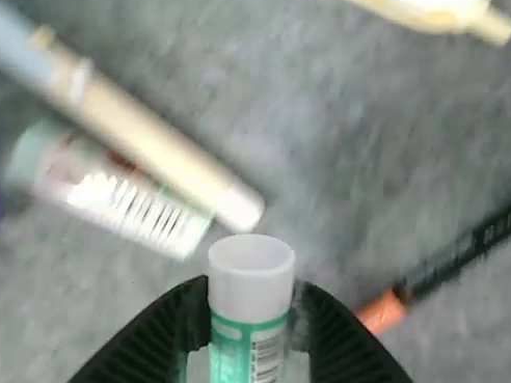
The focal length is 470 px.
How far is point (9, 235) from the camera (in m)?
0.173
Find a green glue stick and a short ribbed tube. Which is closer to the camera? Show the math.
Green glue stick: pixel (249, 325), depth ≈ 11.6 cm
Short ribbed tube: pixel (105, 188), depth ≈ 15.0 cm
Depths: 11.6 < 15.0
Closer: green glue stick
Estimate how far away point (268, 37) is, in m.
0.135
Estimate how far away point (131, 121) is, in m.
0.143
